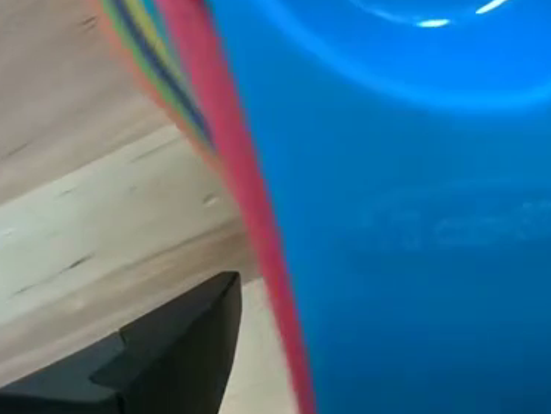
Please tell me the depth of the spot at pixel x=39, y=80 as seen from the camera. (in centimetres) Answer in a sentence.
The z-distance from the camera to the spot at pixel x=39, y=80 is 11.3cm.
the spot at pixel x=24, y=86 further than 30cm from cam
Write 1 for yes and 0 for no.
0
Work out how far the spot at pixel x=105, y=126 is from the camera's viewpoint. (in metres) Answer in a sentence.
The camera is separated from the spot at pixel x=105, y=126 by 0.116m.
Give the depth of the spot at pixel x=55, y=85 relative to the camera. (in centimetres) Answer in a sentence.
Measured from the camera, the spot at pixel x=55, y=85 is 11.3cm away.
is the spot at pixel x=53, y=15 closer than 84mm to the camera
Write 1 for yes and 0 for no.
0
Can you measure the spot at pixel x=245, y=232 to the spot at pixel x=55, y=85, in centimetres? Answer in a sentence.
As the crow flies, the spot at pixel x=245, y=232 to the spot at pixel x=55, y=85 is 5.4cm.
